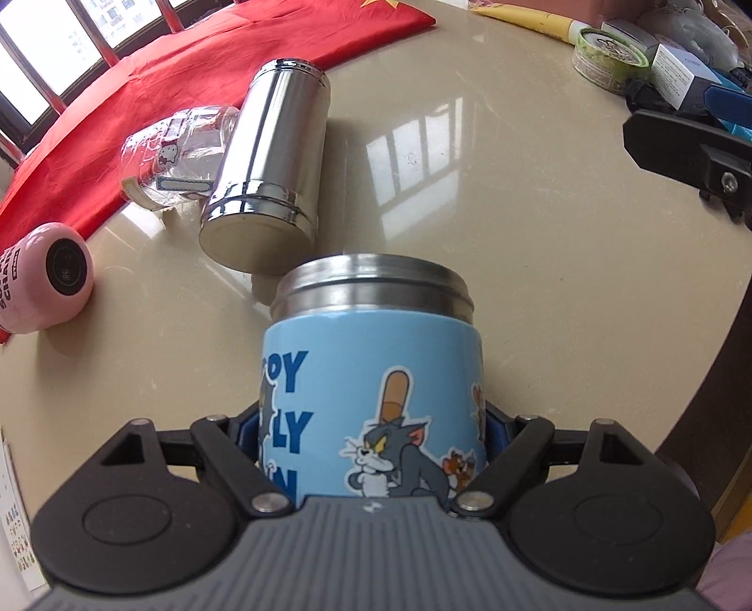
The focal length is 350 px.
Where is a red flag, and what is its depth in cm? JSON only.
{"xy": [163, 66], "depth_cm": 29.1}
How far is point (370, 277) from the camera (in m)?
0.097
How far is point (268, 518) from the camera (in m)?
0.055
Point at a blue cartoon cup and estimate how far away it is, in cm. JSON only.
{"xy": [372, 403], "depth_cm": 8.6}
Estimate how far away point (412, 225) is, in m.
0.199
